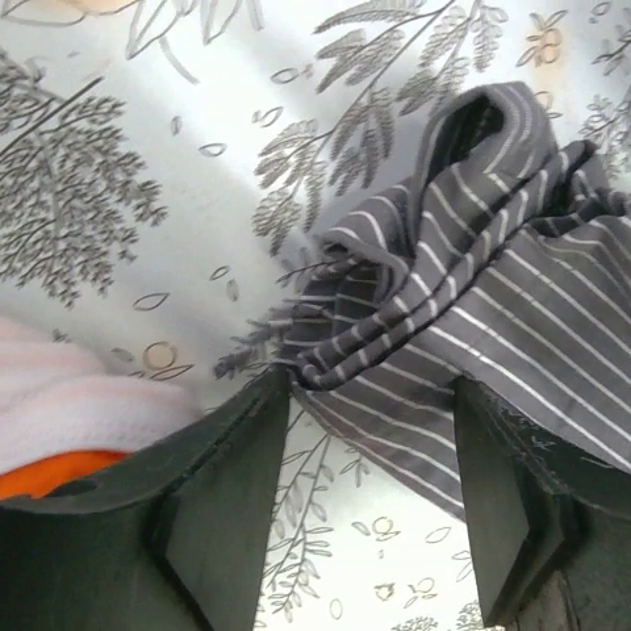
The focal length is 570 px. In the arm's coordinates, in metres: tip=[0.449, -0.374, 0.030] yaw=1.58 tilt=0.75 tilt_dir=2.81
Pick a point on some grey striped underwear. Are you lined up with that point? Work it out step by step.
Grey striped underwear: at (489, 275)
Going straight down, the gripper lands at: (370, 392)
Error right in the picture: about 0.027 m
Error up in the picture: about 0.031 m
Picture right, in the arm's axes = (cos(yaw), sin(yaw)) = (cos(1.58), sin(1.58)) = (-0.009, 1.000)
Picture up, in the arm's axes = (-sin(yaw), cos(yaw)) = (-1.000, -0.009)
Move = error right * picture right + error up * picture up = 0.027 * (-0.009, 1.000) + 0.031 * (-1.000, -0.009) = (-0.031, 0.027) m
Target = tip + move = (0.449, -0.374) + (-0.031, 0.027) = (0.418, -0.347) m
Length of the move = sqrt((-0.031)^2 + 0.027^2) = 0.041 m
Lined up (within 0.02 m)? 0.041 >= 0.02, so no
